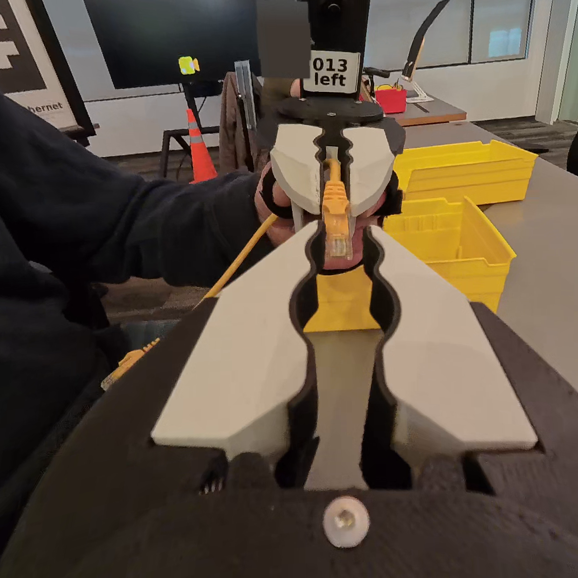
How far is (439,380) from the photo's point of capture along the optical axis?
7.1cm

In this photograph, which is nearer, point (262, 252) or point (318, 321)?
point (262, 252)

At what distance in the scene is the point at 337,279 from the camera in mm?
434

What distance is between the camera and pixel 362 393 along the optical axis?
0.403 m

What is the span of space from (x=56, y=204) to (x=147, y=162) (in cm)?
484.7

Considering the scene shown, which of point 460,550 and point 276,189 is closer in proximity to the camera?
point 460,550

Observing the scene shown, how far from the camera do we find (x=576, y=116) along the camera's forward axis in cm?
410.2

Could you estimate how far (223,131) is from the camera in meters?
2.569

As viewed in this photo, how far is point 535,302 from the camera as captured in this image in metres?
0.471

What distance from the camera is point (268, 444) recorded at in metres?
0.072

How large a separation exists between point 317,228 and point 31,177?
35.8 cm

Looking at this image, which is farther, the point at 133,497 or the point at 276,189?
the point at 276,189

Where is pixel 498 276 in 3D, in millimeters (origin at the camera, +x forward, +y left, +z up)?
(401, -244, 17)

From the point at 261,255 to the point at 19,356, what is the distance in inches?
8.46

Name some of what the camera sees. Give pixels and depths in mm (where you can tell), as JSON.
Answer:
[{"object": "yellow cord", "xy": [235, 262]}, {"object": "plug", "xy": [336, 228], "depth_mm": 149}]

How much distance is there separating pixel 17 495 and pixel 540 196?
981 millimetres

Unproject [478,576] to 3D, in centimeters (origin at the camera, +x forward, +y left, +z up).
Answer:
(4.4, -2.3, -3.4)

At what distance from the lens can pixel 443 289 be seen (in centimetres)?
9.3
